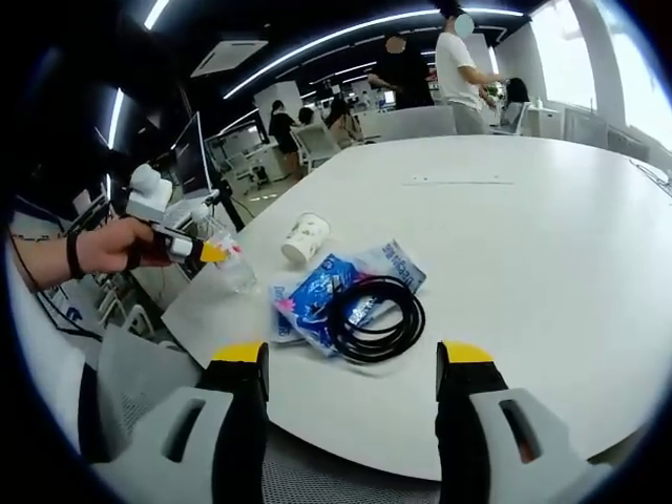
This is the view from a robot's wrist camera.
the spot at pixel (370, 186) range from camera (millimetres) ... 614
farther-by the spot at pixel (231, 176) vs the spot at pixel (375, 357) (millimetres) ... 4086
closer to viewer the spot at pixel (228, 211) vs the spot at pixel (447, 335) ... spot at pixel (447, 335)
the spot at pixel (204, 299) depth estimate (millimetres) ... 396
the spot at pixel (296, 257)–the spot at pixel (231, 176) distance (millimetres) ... 4882
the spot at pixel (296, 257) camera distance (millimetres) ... 384
